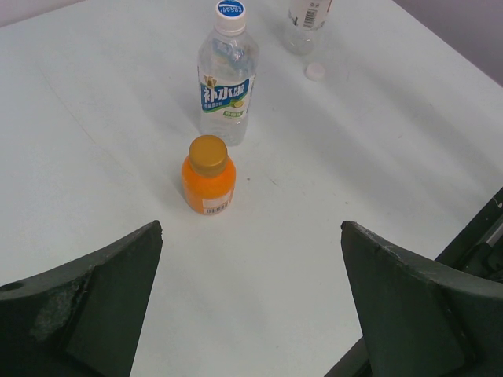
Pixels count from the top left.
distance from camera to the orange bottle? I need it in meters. Approximately 0.320 m.
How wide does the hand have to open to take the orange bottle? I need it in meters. Approximately 0.061 m.
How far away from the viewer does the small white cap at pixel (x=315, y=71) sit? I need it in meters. Approximately 0.539 m.
